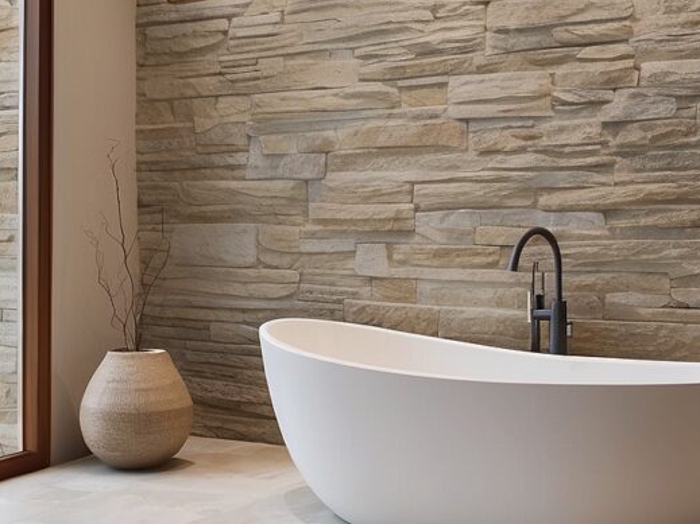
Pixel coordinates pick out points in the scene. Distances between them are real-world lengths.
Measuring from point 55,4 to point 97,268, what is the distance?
1174 millimetres

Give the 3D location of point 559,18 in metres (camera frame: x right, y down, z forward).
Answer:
(0.80, -0.94, 4.05)

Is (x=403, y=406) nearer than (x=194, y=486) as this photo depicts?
Yes

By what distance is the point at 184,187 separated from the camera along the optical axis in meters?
4.95

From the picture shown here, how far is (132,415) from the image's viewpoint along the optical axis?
4.25 meters

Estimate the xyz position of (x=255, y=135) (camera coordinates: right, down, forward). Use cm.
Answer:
(-42, -57, 476)

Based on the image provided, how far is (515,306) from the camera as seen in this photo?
4.20 m

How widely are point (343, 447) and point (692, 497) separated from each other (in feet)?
3.45

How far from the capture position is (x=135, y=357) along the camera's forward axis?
4.37 m

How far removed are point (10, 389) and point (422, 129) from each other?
79.3 inches

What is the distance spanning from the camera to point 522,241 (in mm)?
3890

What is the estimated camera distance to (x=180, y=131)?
4.96 metres

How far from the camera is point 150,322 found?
16.7 feet

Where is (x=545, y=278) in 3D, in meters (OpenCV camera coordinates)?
(0.76, 0.06, 4.14)

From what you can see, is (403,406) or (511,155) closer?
(403,406)

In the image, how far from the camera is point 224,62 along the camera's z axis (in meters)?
4.82

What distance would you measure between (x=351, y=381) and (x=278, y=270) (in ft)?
5.01

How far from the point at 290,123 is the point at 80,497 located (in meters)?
1.78

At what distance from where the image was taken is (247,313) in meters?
4.82

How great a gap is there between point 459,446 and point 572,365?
78cm
